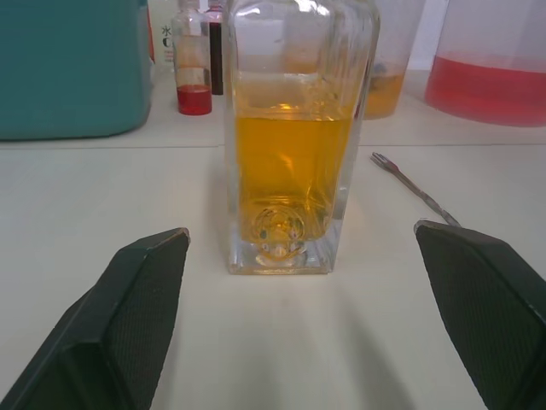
[request] How far off is the spot at pixel x=351, y=120 from whoever took this picture?
[reply] 14.2 cm.
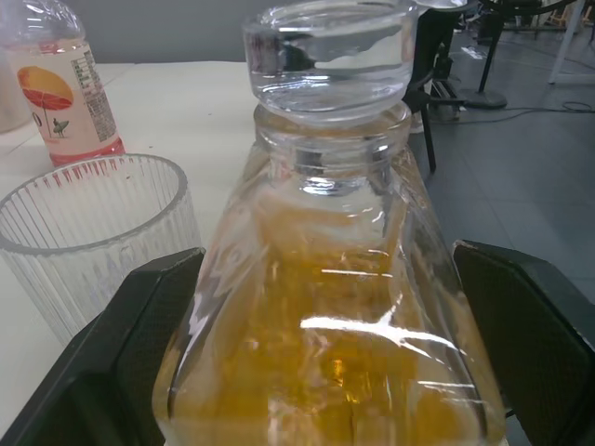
[request] How far off is the spot at pixel x=57, y=109 from whoever took this picture?
[reply] 30.1 cm.
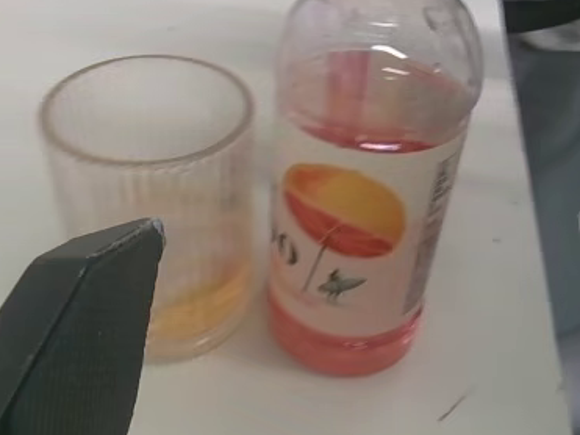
[request] How far off is the spot at pixel x=404, y=388 from whoever took this picture?
[reply] 23.2 cm.
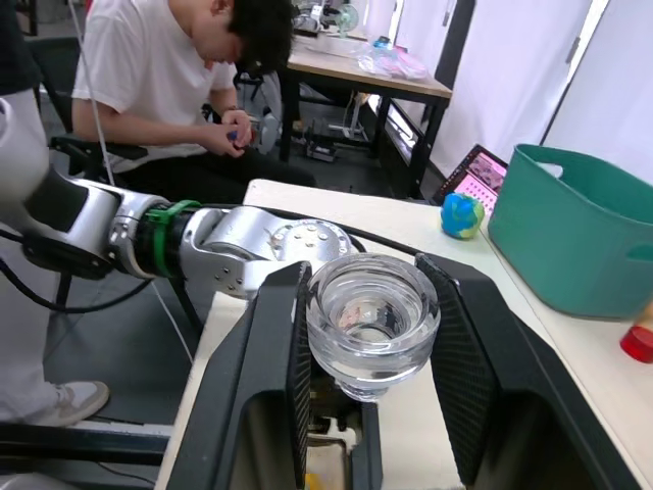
[request] How far off is the spot at pixel x=210, y=135 from whoever took this picture?
[reply] 104.1 cm.
